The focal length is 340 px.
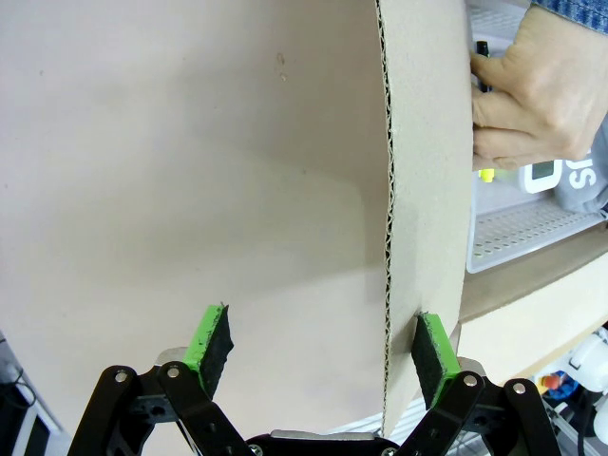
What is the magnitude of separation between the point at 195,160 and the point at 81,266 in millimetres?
137

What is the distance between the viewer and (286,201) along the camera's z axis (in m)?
0.281

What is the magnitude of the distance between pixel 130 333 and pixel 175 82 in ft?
0.737

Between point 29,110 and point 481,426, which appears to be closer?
point 481,426

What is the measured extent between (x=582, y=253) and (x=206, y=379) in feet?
1.256

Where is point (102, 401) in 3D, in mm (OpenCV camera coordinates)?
(-57, 47, 77)

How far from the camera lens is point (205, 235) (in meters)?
0.273

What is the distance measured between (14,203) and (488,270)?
16.58 inches

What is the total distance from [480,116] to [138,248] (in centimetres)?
26.5

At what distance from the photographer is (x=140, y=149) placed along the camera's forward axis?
0.236m

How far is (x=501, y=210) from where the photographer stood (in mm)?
344

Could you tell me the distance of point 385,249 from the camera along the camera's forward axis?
321mm

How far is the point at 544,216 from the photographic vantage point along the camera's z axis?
322mm

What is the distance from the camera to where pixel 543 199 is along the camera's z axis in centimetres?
34.7

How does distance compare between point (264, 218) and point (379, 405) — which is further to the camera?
point (379, 405)

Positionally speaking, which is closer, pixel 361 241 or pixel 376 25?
pixel 376 25

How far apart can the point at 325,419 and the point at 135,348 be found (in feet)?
0.817

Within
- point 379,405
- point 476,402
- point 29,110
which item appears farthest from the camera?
point 379,405

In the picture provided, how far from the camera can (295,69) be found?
245 millimetres

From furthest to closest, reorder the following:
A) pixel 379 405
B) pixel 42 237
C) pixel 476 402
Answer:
pixel 379 405, pixel 42 237, pixel 476 402

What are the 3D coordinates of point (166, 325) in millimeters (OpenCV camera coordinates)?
(-126, 85, 292)

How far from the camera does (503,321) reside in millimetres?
255

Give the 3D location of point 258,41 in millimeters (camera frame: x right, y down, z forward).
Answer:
(-34, -144, 230)
